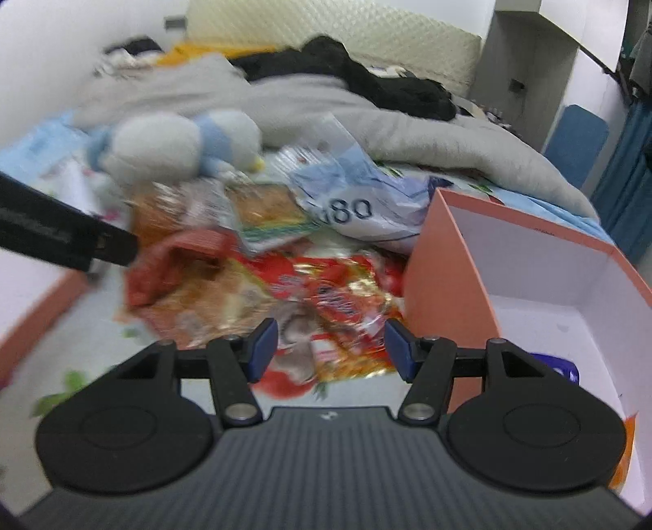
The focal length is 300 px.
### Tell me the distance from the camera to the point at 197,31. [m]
1.34 m

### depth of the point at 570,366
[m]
0.20 m

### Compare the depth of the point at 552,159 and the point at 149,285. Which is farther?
the point at 552,159

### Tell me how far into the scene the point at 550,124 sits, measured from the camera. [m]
1.35 m

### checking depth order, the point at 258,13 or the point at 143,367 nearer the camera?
the point at 143,367

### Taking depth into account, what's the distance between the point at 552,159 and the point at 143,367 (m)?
1.97 m

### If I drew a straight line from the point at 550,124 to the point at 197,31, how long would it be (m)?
2.22 m

